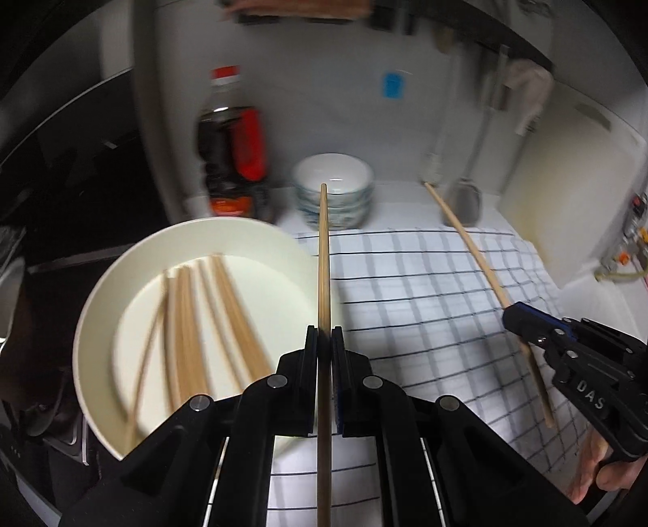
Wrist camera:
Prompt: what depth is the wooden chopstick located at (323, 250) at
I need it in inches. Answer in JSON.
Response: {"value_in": 6.1}

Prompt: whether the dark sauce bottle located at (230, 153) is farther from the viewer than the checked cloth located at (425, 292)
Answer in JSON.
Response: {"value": false}

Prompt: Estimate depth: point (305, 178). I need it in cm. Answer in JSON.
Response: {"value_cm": 34.2}

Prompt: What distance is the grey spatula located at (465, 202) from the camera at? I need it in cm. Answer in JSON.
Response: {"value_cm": 38.8}

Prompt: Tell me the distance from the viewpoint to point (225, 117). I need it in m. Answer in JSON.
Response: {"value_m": 0.240}

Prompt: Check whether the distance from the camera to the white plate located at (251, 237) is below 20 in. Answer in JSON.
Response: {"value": true}

